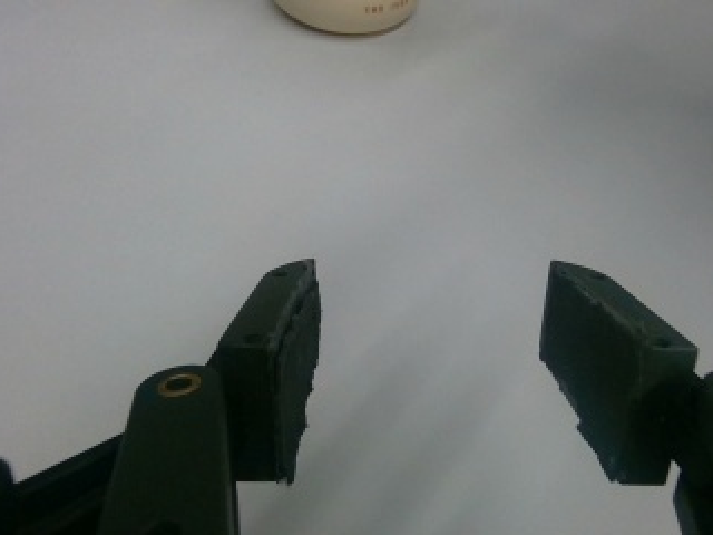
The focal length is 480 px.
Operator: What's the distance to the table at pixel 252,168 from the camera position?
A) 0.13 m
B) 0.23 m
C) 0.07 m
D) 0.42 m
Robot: B
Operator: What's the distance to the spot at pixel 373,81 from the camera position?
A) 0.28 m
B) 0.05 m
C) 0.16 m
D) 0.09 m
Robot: A
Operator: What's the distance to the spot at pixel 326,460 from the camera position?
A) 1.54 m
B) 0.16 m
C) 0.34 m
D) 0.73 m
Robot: B
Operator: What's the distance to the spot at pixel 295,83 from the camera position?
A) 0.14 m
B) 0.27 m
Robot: B
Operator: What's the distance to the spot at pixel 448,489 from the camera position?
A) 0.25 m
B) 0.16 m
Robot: B
